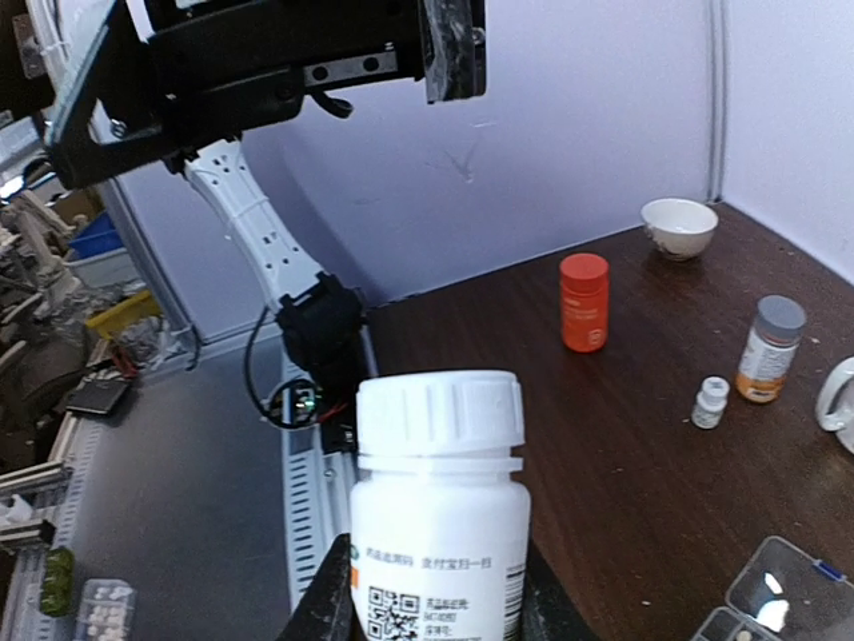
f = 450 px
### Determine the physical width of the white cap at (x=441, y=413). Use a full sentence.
The estimated width of the white cap at (x=441, y=413) is 12 millimeters.

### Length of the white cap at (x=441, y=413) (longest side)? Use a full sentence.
The overall length of the white cap at (x=441, y=413) works out to 27 millimeters.

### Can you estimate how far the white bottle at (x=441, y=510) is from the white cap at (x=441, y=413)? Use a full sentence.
The distance from the white cap at (x=441, y=413) to the white bottle at (x=441, y=510) is 15 millimeters.

